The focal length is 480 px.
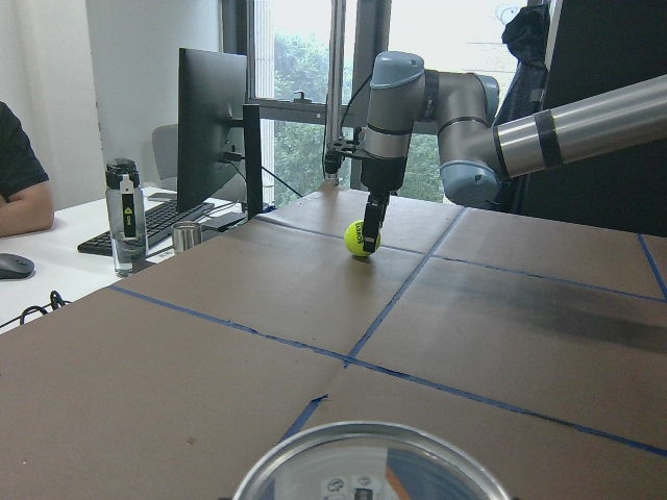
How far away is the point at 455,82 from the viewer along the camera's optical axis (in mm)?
697

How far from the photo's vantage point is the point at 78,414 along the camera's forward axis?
476 millimetres

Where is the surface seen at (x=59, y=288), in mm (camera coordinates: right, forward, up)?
(-533, 941, -69)

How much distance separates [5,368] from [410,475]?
45.2 centimetres

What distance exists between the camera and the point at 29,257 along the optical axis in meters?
1.06

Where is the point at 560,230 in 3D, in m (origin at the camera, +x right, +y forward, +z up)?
(0.527, 1.131, 0.052)

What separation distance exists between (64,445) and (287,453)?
0.20 meters

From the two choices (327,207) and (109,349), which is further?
(327,207)

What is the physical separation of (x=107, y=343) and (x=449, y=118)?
544mm

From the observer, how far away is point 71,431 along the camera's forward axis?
45.3 cm

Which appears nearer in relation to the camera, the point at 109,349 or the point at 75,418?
the point at 75,418

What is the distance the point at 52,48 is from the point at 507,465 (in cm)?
237.8

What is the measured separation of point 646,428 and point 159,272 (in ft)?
2.29

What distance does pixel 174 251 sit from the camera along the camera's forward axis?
0.97 meters

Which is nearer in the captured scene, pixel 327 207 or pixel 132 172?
pixel 132 172

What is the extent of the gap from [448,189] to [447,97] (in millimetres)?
140

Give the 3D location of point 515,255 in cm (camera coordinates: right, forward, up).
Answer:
(35.8, 95.9, -0.6)

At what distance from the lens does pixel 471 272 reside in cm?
86.7

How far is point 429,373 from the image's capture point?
0.57 m

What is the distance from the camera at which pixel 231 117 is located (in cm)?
120.7

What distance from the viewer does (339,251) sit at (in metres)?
0.94

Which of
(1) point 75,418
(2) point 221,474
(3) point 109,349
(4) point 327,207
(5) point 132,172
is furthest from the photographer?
(4) point 327,207

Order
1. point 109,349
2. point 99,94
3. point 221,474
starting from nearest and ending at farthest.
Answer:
point 221,474, point 109,349, point 99,94
